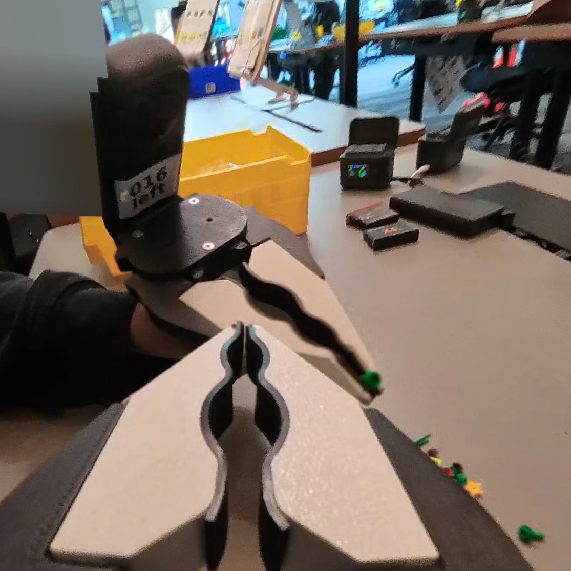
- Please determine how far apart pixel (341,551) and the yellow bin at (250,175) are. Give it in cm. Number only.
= 48.8
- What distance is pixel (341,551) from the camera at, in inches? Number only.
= 2.3
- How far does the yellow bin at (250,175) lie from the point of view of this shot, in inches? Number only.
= 20.3
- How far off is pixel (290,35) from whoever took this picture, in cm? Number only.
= 498.4
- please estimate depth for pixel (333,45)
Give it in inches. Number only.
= 161.1
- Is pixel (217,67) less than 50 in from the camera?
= Nope
